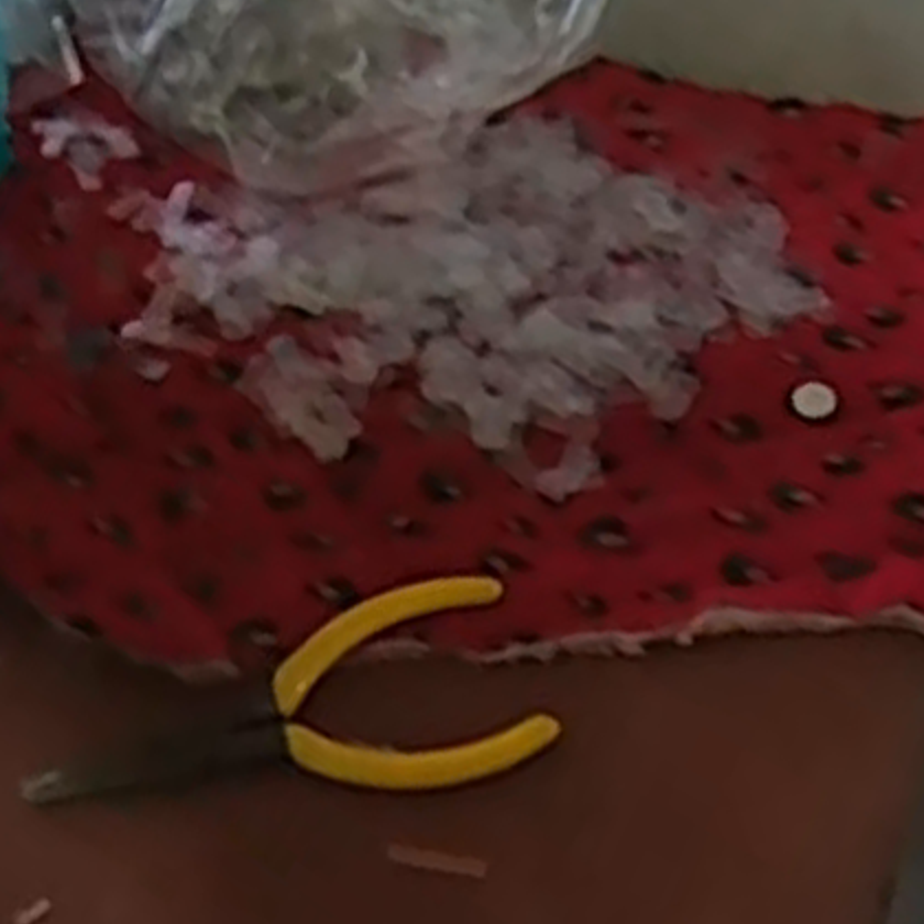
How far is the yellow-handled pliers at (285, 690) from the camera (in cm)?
38.2
